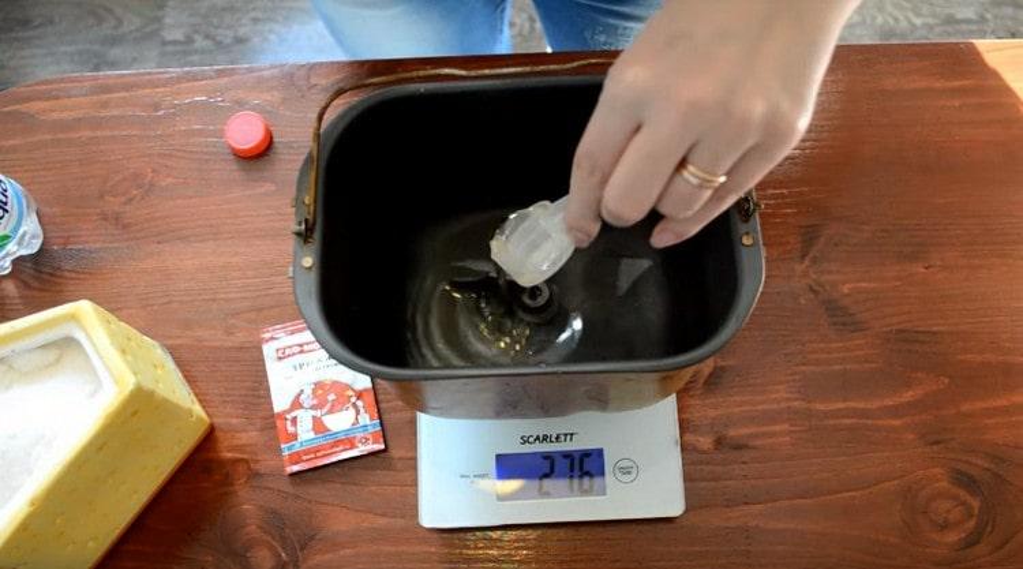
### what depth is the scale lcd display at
approx. 706 millimetres

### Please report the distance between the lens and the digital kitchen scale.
approx. 708 millimetres

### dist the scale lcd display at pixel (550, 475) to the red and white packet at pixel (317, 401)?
approx. 138 millimetres

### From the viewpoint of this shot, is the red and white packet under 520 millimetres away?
no

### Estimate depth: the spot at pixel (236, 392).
approx. 723 millimetres

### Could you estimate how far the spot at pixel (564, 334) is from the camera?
approx. 755 millimetres

